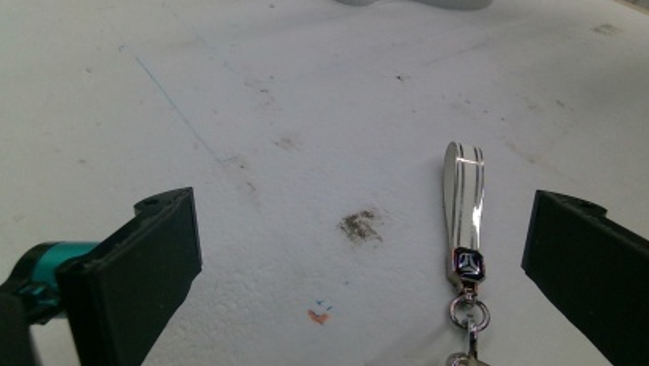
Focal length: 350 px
1. Say how far the spot at (519, 21) is from the silver strap near (464, 202).
Around 13.7 inches.
2. Work out how much farther the spot at (519, 21) lies from the camera than the silver strap near (464, 202) does.
Around 8.9 inches.
3. Distance of the spot at (24, 95) relative to the spot at (391, 227)?
Around 9.4 inches.
4. The spot at (391, 227) — depth?
Around 7.4 inches.
